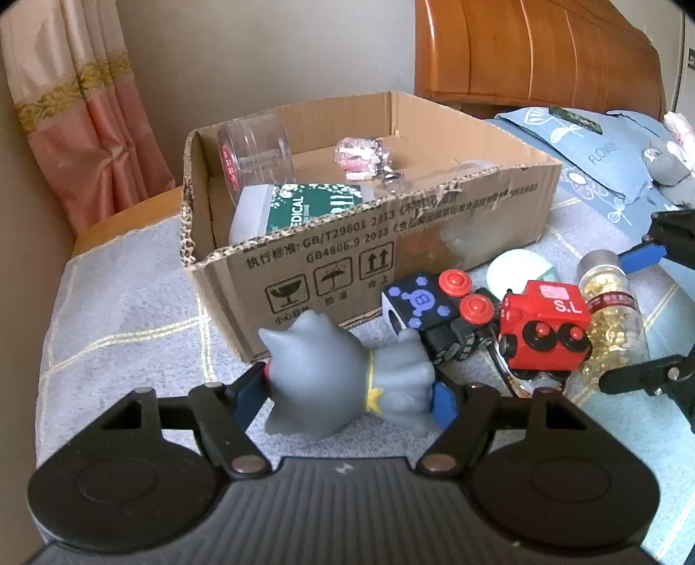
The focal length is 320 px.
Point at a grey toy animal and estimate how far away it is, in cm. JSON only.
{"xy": [326, 379], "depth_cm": 12.0}
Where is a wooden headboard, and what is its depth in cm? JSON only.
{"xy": [503, 63], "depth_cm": 65.2}
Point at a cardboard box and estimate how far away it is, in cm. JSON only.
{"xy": [256, 283], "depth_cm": 14.1}
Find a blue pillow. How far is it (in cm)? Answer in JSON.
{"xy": [577, 142], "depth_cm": 56.1}
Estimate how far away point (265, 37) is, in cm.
61.3
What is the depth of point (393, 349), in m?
0.131
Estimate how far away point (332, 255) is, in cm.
14.9
